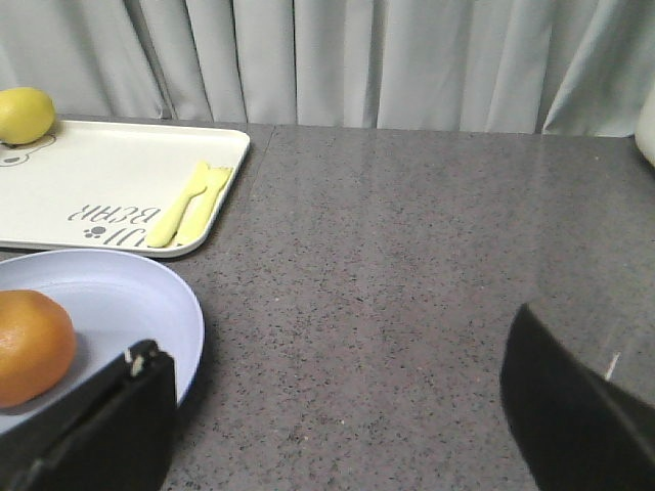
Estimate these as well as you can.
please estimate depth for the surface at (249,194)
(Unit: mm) 545 millimeters.
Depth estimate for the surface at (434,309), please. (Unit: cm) 40.3 centimeters.
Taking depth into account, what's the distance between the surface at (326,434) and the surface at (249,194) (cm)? 29.8 centimeters.
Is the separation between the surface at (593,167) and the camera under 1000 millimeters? Yep.
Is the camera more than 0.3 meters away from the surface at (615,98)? Yep.
